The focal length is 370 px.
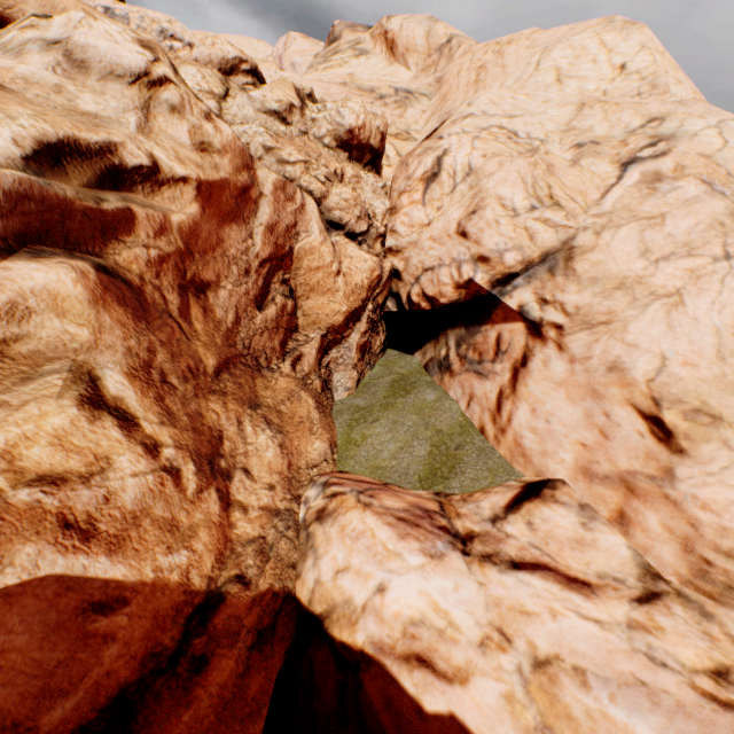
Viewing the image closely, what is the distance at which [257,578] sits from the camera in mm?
6738

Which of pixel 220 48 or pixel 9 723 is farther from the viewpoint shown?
pixel 220 48

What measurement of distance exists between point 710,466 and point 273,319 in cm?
1064

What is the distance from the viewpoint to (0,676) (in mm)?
3176

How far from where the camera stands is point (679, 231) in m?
9.32

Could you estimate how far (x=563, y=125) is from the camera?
13.5 meters

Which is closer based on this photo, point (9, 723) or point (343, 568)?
point (9, 723)

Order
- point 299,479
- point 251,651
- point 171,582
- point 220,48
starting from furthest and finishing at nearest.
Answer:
point 220,48, point 299,479, point 251,651, point 171,582

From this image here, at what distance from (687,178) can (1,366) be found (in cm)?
1488

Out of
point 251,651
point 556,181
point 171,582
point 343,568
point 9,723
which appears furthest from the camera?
point 556,181

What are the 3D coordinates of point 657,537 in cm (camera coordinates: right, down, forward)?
(625, 366, 789)

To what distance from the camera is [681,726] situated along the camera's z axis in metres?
5.73

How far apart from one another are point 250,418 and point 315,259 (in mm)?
5326

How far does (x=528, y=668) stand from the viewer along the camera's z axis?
6.52 metres

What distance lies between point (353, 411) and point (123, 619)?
1008 centimetres

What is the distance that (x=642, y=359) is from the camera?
849 cm

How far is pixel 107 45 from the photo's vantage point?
20.1ft

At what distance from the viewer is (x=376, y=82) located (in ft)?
84.8

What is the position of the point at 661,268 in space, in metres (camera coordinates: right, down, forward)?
(7.26, -2.42, 9.05)

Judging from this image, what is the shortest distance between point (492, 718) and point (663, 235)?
11.2m

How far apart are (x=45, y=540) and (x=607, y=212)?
13.4 meters

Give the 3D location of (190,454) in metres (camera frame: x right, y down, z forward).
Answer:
(-2.87, 1.43, 5.98)

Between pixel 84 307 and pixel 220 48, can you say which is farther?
pixel 220 48
